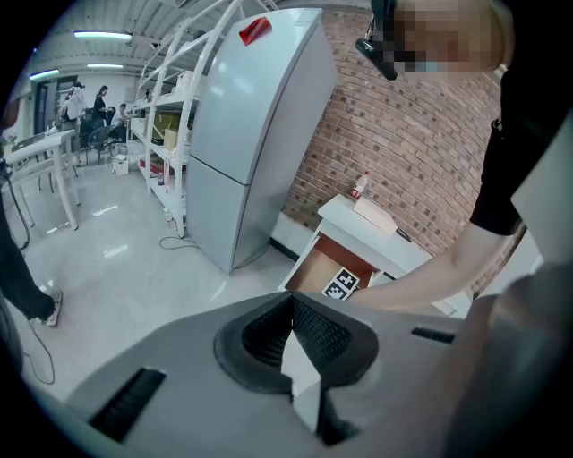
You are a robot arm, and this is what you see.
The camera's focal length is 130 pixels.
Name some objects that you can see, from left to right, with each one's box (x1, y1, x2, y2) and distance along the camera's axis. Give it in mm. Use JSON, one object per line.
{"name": "white table", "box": [279, 195, 471, 317], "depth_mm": 465}
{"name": "plastic bottle", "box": [351, 171, 369, 199], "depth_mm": 827}
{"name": "white cardboard box", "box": [353, 196, 398, 234], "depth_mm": 649}

